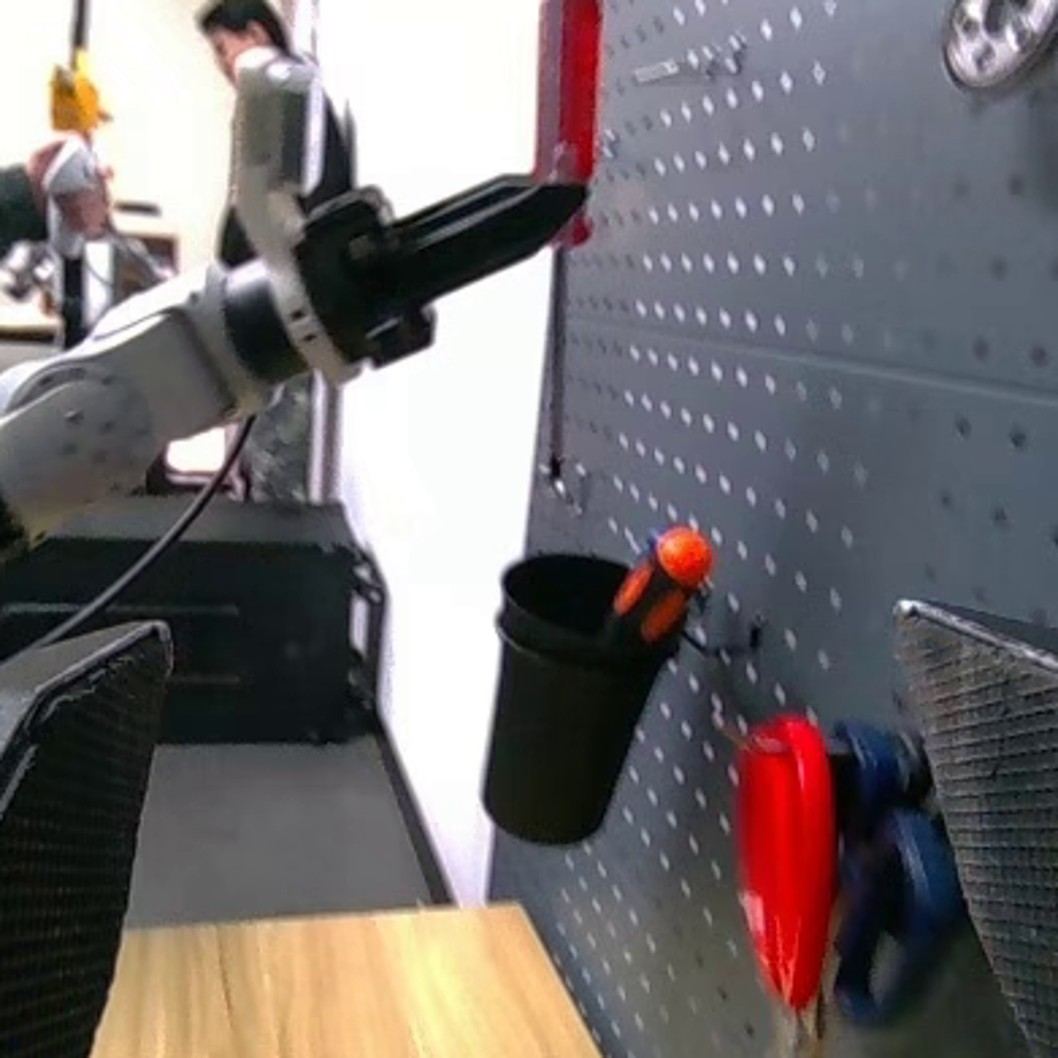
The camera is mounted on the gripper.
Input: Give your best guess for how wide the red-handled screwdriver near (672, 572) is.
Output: Roughly 2.5 centimetres.
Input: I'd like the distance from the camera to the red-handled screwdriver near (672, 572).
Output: Roughly 40.1 centimetres.
